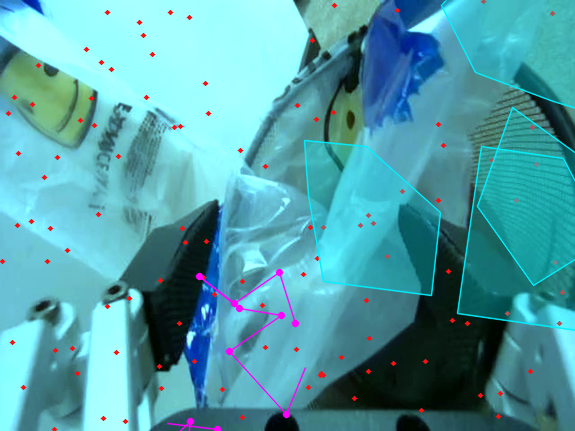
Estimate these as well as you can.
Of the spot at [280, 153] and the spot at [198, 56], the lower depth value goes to the spot at [280, 153].
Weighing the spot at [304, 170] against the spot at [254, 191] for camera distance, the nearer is the spot at [254, 191].
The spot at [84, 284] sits 0.345 meters from the camera.
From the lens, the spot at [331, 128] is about 0.267 meters away.
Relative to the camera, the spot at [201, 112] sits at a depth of 0.483 meters.
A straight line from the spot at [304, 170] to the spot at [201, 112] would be 0.281 meters long.
